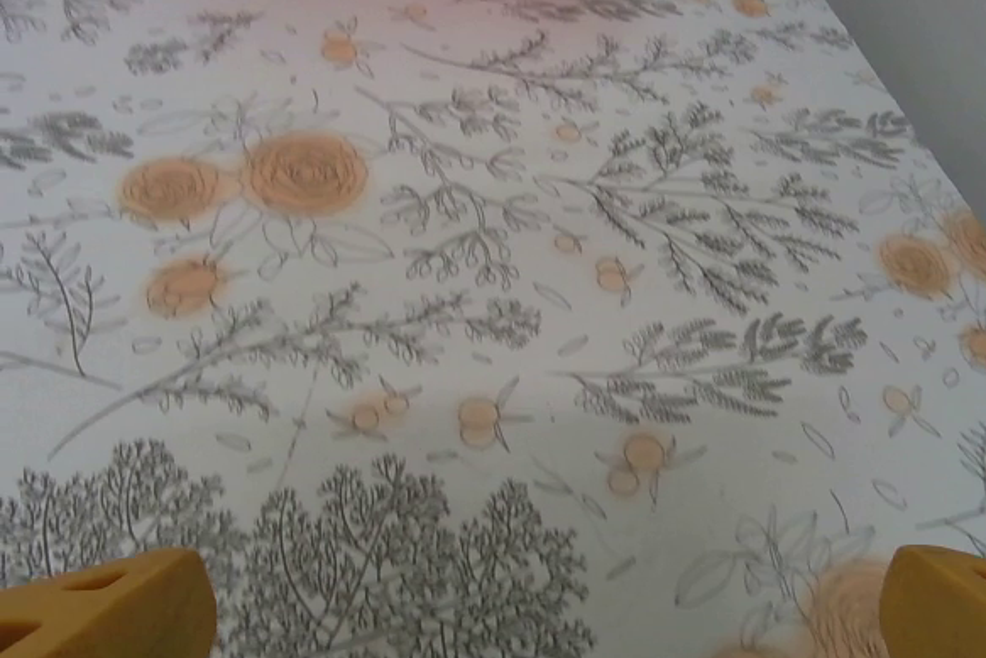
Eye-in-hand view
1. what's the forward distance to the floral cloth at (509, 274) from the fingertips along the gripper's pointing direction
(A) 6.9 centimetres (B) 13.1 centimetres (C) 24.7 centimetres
(B)
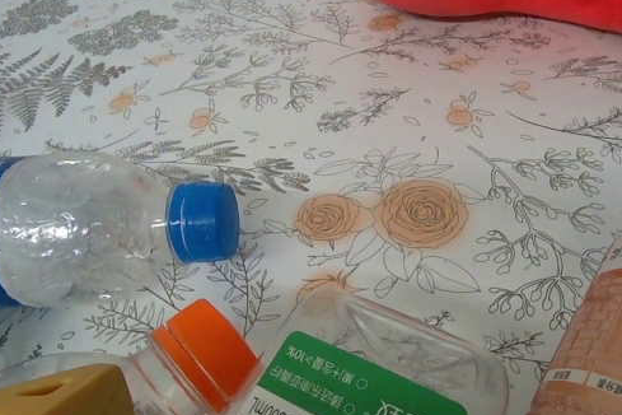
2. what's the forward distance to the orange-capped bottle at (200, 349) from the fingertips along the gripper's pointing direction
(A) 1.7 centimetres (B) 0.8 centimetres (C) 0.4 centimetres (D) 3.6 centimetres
(D)
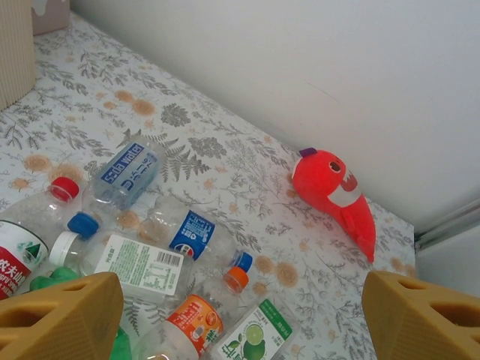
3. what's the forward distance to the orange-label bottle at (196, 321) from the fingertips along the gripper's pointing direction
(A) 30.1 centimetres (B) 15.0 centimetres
(B)
